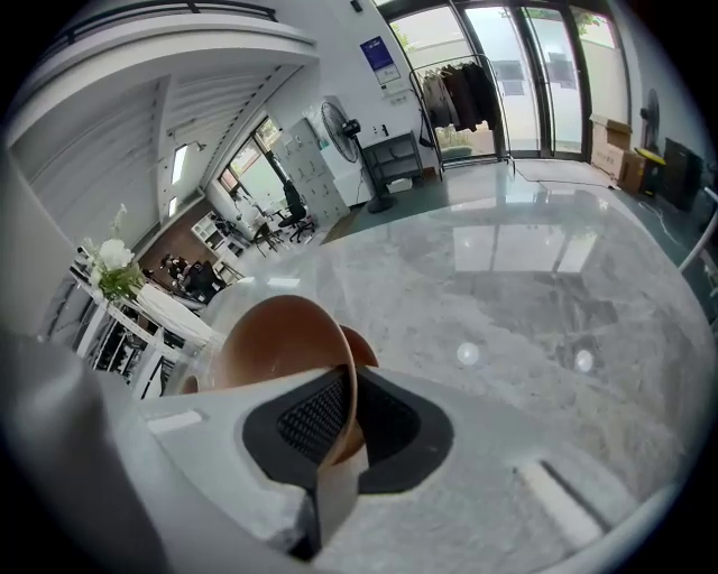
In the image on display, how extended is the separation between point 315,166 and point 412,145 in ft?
4.989

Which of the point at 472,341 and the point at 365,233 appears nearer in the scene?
the point at 472,341

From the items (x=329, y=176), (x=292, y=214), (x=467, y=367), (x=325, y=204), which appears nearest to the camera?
(x=467, y=367)

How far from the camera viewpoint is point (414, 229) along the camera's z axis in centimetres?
28.2

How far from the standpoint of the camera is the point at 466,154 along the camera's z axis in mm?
2014

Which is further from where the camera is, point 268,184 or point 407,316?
point 268,184

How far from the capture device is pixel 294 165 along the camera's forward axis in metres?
2.516

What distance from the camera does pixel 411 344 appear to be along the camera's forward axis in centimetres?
16.3

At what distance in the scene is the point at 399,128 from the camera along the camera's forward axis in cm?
188.2

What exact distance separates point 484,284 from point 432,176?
9.404ft

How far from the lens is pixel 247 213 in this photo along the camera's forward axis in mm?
3481

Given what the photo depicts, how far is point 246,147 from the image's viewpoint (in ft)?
10.157

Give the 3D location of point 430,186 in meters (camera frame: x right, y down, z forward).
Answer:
(1.048, -1.345, 2.053)

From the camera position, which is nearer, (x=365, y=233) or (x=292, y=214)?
(x=365, y=233)

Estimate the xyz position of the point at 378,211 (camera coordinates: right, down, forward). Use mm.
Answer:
(319, -958, 2132)

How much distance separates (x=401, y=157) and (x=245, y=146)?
3.838m

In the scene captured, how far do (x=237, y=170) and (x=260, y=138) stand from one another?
1.449 metres

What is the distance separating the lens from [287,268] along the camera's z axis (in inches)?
15.78

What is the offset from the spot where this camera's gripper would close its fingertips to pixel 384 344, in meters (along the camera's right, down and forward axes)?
(0.039, 0.013, 0.069)

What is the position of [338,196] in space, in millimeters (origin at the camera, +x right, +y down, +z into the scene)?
(-278, -1501, 2734)

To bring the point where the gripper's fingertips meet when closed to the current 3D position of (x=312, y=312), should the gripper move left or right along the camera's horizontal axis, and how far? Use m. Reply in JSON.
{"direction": "left", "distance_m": 0.025}

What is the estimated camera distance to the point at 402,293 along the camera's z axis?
0.209m

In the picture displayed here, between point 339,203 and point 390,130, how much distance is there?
4.730ft

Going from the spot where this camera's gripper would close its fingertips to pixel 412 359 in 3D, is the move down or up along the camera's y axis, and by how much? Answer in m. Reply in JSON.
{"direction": "down", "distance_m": 0.020}

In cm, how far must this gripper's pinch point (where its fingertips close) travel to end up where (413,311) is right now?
11.1

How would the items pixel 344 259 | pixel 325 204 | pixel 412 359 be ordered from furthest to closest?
pixel 325 204 → pixel 344 259 → pixel 412 359

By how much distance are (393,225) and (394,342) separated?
0.754 ft
